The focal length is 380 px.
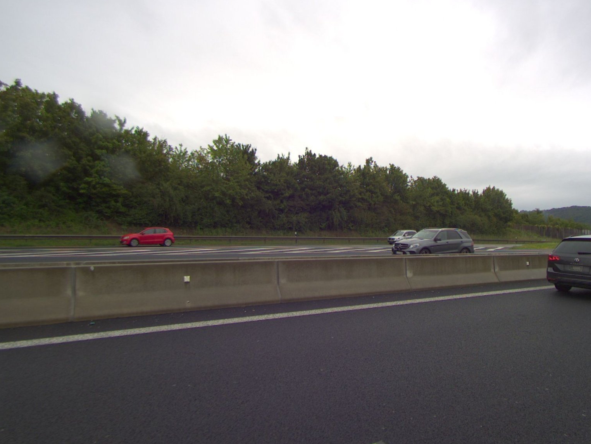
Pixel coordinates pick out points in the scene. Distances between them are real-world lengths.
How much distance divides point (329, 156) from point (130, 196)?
2796cm

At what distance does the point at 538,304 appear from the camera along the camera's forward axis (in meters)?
7.37

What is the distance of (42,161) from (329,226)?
32.4 metres

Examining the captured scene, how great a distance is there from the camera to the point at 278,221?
4609 cm

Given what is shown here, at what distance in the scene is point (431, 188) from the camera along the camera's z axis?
6791cm

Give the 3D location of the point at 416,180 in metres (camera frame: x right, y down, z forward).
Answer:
(22.66, -7.44, 70.96)

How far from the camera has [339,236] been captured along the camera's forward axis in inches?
1806

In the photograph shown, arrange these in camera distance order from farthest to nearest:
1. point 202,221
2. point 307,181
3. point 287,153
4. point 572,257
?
point 287,153 > point 307,181 > point 202,221 > point 572,257

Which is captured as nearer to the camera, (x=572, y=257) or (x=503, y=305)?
(x=503, y=305)

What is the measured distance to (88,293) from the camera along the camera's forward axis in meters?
6.16

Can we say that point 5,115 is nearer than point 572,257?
No

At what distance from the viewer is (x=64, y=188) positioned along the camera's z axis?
34.0m

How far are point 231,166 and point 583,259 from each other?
38417 mm

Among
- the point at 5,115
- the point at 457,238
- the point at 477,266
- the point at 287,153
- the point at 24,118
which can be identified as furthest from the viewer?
the point at 287,153

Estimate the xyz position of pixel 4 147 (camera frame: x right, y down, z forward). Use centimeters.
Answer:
(-2275, -557, 3089)

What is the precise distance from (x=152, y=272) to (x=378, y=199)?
2125 inches

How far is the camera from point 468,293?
8.63 meters

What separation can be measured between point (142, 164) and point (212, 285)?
3755 centimetres

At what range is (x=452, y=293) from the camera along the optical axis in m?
8.54

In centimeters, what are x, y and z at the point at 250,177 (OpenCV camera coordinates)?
(-540, -516, 4660)

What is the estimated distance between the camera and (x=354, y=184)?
5625cm

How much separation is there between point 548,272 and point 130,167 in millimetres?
40907
